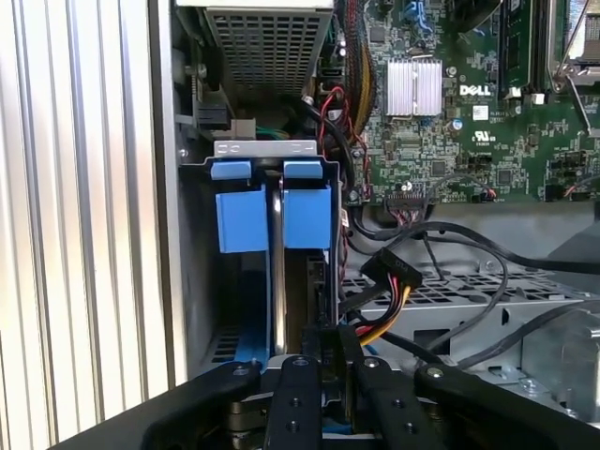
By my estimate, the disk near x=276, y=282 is 6.8 inches from the camera.
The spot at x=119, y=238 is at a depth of 12.3 inches.
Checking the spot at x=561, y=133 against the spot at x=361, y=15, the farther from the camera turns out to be the spot at x=561, y=133.
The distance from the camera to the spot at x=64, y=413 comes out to 12.7 inches.
